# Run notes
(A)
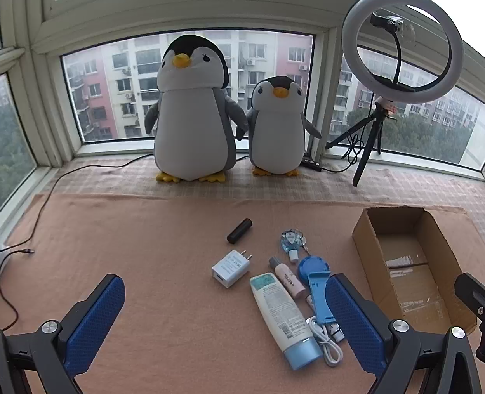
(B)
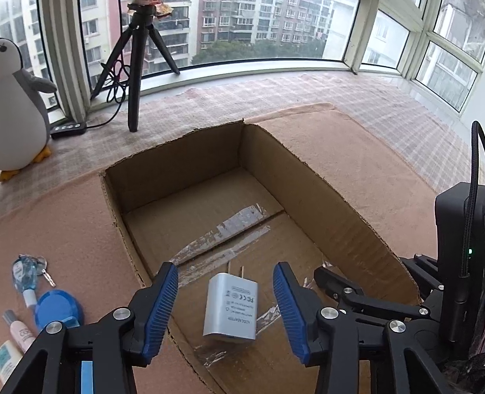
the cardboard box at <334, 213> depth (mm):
205
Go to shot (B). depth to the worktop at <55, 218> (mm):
206
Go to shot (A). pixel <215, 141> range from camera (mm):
456
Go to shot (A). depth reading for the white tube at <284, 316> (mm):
261
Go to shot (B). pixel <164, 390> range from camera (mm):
128
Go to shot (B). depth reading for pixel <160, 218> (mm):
223
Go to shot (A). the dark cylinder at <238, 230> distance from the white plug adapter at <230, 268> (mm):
78
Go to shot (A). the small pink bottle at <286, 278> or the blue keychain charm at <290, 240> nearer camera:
small pink bottle
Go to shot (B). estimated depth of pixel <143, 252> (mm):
196
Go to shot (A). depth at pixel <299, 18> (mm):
357
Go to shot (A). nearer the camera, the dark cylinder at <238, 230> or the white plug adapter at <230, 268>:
white plug adapter
